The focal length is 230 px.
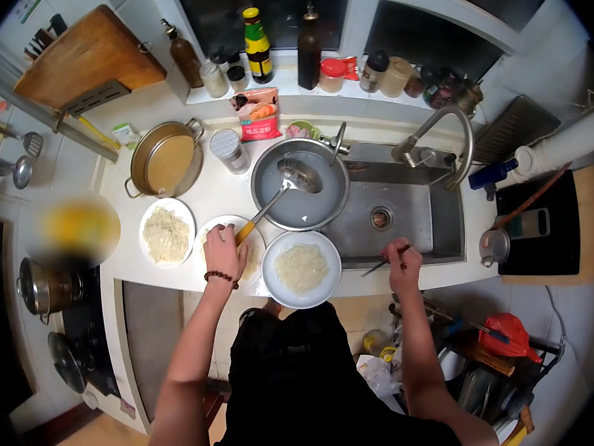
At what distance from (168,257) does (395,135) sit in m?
0.927

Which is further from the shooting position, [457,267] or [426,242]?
[426,242]

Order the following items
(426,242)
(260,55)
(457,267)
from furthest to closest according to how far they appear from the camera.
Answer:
(426,242) > (457,267) > (260,55)

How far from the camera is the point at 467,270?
2.238 ft

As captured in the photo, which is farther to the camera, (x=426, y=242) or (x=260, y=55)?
(x=426, y=242)

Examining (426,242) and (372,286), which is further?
(426,242)

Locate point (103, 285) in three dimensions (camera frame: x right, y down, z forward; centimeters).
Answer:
(-82.6, 27.7, 68.8)

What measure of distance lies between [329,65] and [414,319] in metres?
0.657

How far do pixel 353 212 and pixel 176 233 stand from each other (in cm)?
70.6

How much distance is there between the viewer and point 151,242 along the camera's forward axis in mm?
659

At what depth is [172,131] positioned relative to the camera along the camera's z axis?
680 millimetres

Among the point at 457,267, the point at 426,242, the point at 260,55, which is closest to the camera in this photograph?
the point at 260,55

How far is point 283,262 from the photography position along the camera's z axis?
0.677 metres

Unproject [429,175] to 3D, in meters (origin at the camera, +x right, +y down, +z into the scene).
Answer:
(0.589, -0.208, 0.874)

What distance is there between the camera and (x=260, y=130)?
68.9 cm

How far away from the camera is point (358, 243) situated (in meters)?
0.928

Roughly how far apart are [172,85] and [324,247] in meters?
0.689

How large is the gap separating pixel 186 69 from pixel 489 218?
1284 mm

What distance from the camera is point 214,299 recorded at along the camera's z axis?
423 millimetres

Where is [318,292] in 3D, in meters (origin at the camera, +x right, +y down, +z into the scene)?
(0.064, 0.204, 0.654)

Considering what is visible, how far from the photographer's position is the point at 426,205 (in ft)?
3.064

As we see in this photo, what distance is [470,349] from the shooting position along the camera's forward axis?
0.558m

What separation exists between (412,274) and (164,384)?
50.2cm
